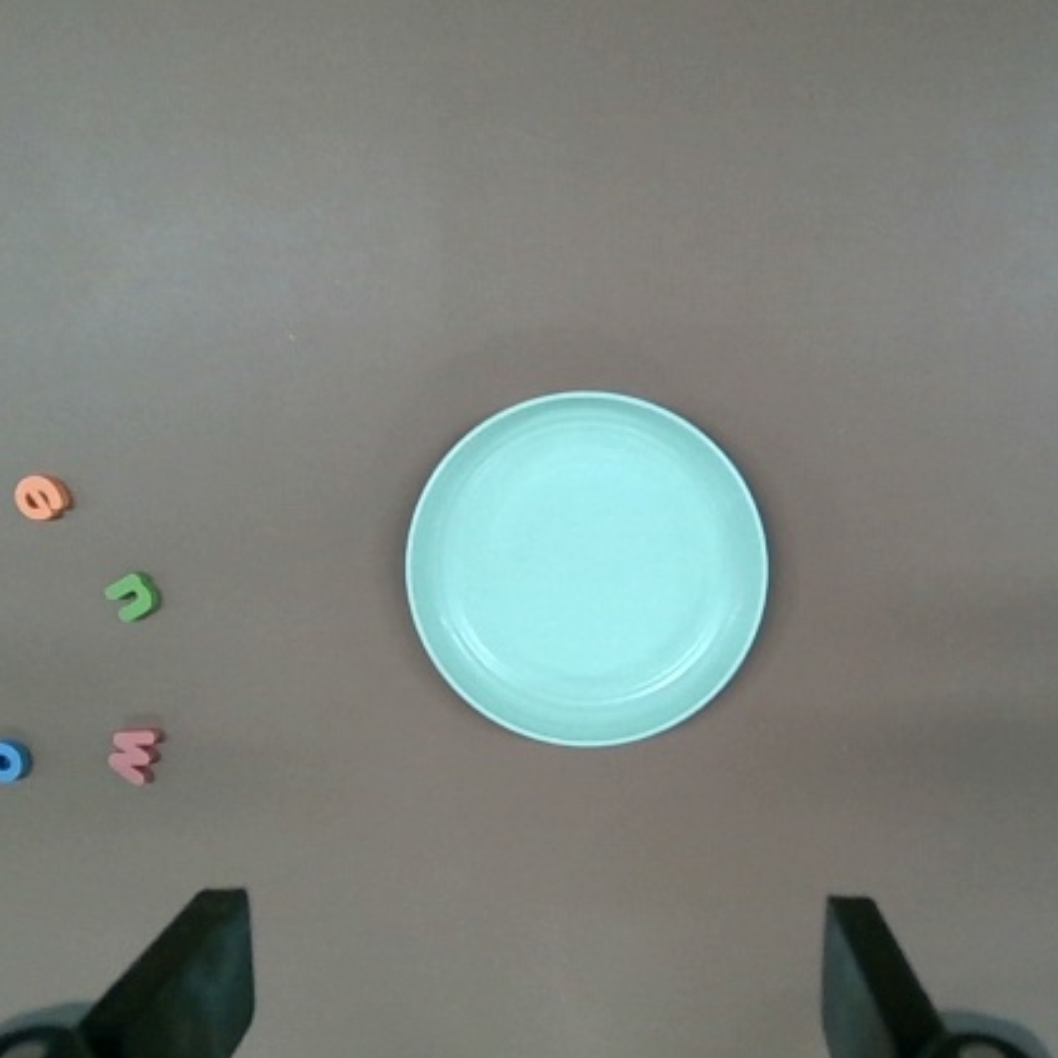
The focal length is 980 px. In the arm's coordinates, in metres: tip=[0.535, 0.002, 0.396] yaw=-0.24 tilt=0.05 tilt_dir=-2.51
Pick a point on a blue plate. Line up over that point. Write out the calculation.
Blue plate: pixel (585, 573)
Spot straight below the gripper: (608, 559)
Gap right in the picture ≈ -0.013 m
Gap up in the picture ≈ -0.008 m
Picture right, in the arm's axes = (cos(yaw), sin(yaw)) = (cos(-0.24), sin(-0.24)) = (0.971, -0.238)
Picture up, in the arm's axes = (-sin(yaw), cos(yaw)) = (0.238, 0.971)
Move = gap right × picture right + gap up × picture up = -0.013 × (0.971, -0.238) + (-0.008) × (0.238, 0.971) = (-0.015, -0.005) m
New position = tip + move = (0.535, 0.002) + (-0.015, -0.005) = (0.520, -0.003) m
Distance to move = √((-0.015)² + (-0.005)²) = 0.016 m
Lined up before moving (within 0.02 m)? 0.016 < 0.02, so yes
